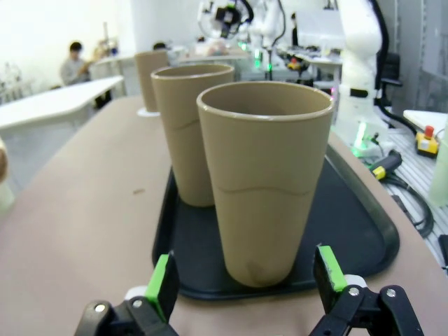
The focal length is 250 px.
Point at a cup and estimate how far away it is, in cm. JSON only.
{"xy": [178, 85], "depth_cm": 22.0}
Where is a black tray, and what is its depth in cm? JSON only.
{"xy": [365, 243], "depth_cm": 23.5}
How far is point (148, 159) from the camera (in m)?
0.422
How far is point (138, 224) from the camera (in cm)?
28.5
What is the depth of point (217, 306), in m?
0.193
